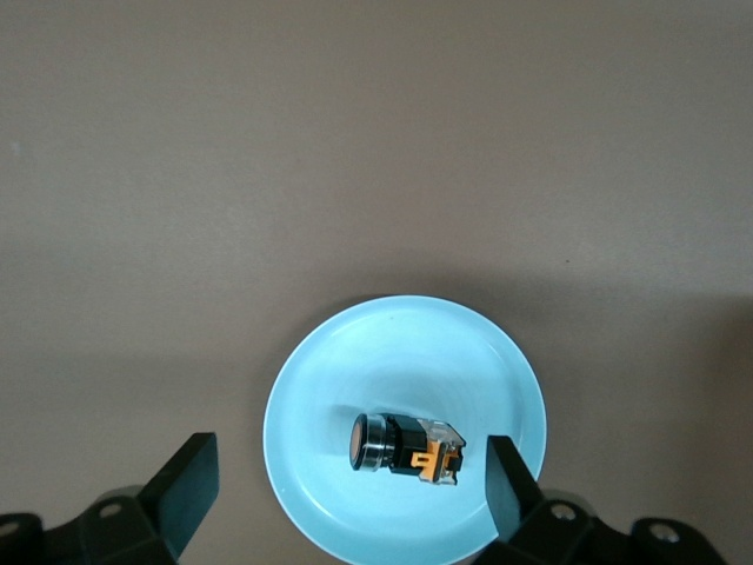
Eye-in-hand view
The sideways and vertical offset from the gripper's axis to the blue plate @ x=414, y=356 is 0.033 meters to the right and 0.003 meters up.
Projected onto the approach axis, the distance from the fingertips to the blue plate comes to 0.144 meters.
